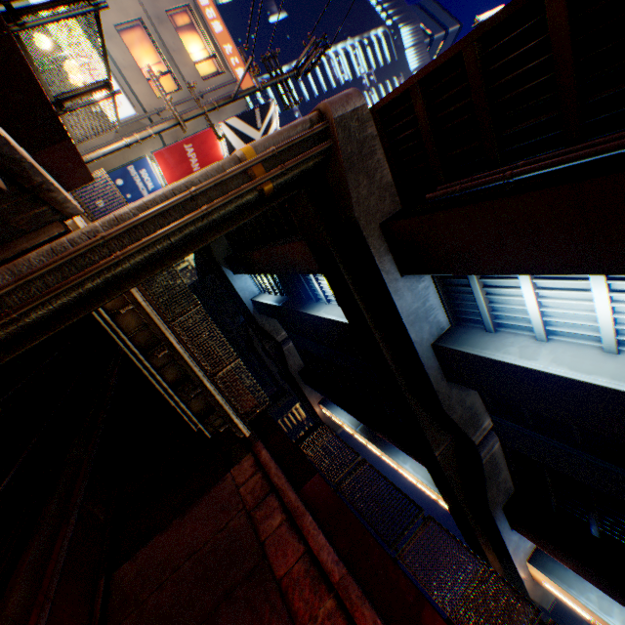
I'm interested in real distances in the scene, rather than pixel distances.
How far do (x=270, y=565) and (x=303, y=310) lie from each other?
17.5 m

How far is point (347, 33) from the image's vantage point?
52.9 metres

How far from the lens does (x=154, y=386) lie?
80.0 ft

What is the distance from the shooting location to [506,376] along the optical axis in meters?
10.6

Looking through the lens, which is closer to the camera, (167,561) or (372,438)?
(167,561)

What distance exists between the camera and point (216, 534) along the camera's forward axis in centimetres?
942

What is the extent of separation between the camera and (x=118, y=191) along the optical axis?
31.8ft

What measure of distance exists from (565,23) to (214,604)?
1462 cm

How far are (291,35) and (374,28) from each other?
17169 millimetres

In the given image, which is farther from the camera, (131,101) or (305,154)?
(131,101)

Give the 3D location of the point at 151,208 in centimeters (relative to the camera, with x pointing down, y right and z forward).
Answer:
(-278, -429, 835)

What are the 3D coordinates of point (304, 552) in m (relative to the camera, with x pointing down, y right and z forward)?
(5.86, -0.20, 7.64)

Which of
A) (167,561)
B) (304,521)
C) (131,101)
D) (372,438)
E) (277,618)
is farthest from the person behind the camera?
(372,438)

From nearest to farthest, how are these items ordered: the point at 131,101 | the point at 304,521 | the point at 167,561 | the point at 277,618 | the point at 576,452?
the point at 277,618 → the point at 304,521 → the point at 167,561 → the point at 576,452 → the point at 131,101

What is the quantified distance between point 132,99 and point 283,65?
41436mm

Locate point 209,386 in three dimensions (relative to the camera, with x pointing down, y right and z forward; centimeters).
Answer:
(274, -382, 1159)

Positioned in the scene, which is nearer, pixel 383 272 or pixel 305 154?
pixel 305 154

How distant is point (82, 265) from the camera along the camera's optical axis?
7797 mm

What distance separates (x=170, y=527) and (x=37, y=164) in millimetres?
11137

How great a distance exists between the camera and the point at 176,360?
1295 centimetres

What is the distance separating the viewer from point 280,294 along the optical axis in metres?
30.1

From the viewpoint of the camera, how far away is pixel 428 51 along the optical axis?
234ft

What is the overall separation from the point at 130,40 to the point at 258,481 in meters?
23.5
